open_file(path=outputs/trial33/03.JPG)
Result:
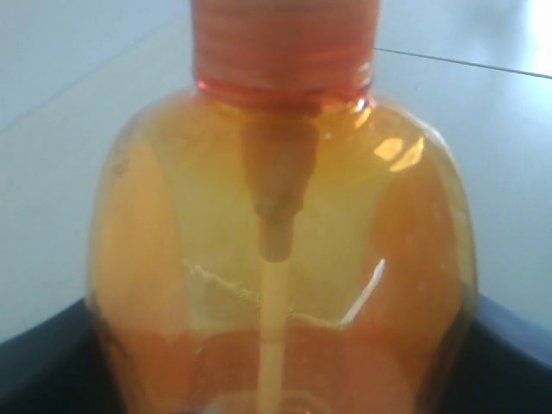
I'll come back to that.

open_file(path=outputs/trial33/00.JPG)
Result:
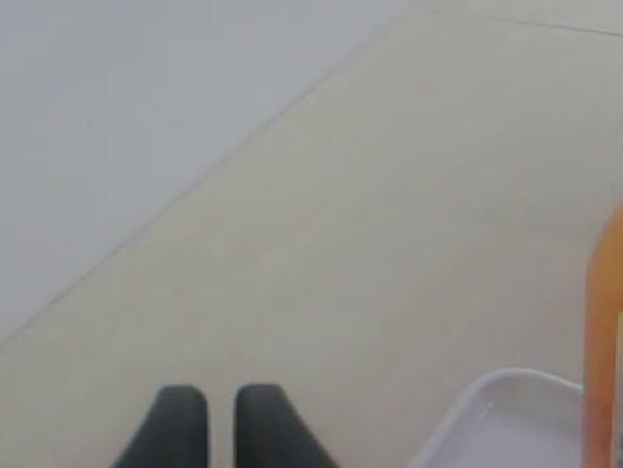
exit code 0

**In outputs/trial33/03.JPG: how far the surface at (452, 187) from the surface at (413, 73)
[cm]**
18.4

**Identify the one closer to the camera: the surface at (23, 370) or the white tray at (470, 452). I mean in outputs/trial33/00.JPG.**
white tray at (470, 452)

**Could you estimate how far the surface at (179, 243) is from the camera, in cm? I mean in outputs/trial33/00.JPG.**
65.8

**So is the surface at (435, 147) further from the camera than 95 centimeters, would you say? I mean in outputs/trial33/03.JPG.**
nope

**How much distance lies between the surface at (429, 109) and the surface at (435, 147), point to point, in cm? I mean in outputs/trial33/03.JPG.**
6.6

